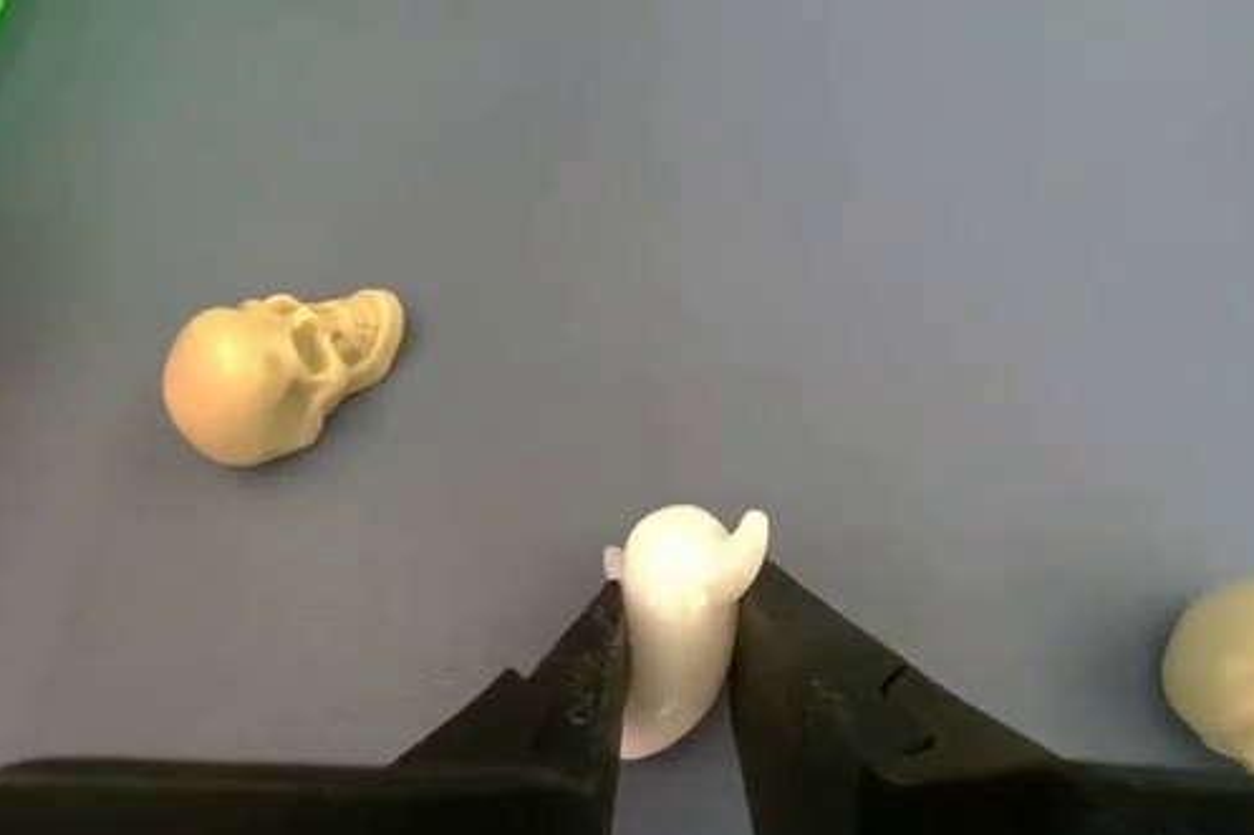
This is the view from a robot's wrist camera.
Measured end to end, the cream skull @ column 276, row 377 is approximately 0.032m.
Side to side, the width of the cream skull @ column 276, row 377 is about 0.021m.
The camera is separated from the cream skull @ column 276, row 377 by 0.108m.
